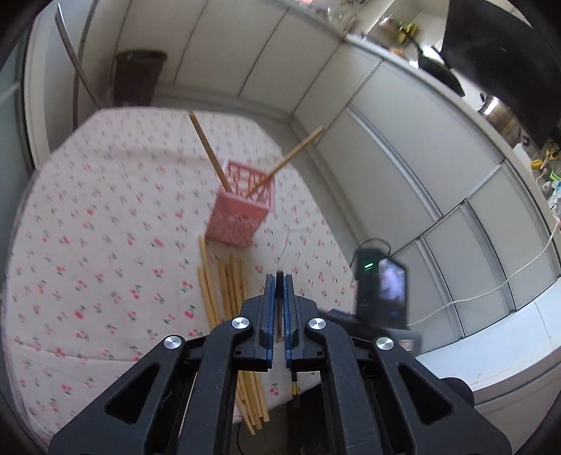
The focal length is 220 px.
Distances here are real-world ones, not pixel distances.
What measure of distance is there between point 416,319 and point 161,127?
1.008 m

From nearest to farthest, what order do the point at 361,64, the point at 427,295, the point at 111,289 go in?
the point at 111,289, the point at 427,295, the point at 361,64

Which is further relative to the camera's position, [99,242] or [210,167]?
[210,167]

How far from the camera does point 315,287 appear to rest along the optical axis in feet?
1.189

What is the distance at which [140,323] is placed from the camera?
0.654ft

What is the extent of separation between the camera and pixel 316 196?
1.019 meters

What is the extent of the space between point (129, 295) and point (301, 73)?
4.528ft

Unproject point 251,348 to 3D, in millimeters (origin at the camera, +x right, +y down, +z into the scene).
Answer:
(-10, 42, 68)

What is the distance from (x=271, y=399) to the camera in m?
0.216

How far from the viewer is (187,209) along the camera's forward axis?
32.8 cm

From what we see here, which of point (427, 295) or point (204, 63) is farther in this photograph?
point (204, 63)

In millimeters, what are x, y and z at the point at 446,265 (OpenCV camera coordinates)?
(573, 127, 575)

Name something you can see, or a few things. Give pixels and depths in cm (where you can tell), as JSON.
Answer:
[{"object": "pink perforated basket", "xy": [242, 217], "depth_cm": 27.6}, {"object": "black chopstick", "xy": [279, 301]}]

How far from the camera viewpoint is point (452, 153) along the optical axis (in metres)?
0.540

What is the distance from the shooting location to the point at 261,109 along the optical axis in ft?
4.111

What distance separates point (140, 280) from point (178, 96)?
1.187 metres

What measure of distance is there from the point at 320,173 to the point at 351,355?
3.917ft

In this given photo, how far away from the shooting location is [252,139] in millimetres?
536
